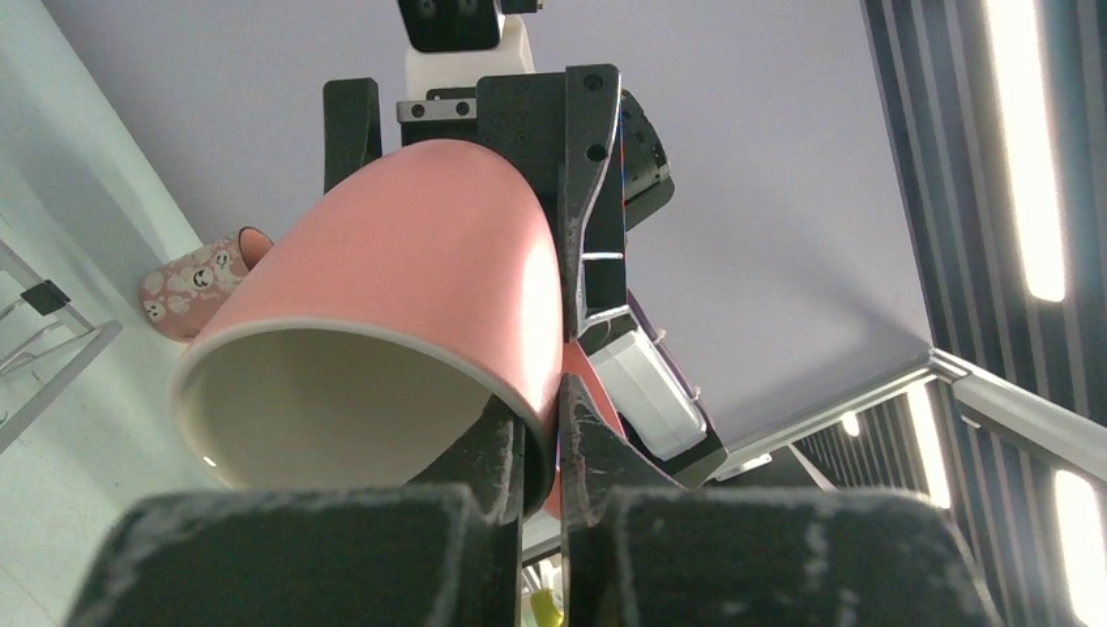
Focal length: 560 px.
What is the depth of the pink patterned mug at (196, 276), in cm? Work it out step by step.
Physical size ≈ 12.1 cm
Edge pixels: (154, 326), (234, 232)
Apparent size = √((234 − 154)² + (326 − 232)²) = 123 px
Depth = focal length × physical size / apparent size = 560 × 12.1 / 123 = 55.1 cm
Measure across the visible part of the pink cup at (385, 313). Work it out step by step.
Physical size ≈ 7.5 cm
Edge pixels: (212, 318), (560, 308)
Apparent size = √((560 − 212)² + (318 − 308)²) = 348 px
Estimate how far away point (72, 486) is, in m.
0.409
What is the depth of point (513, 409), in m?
0.107
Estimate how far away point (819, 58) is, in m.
0.780
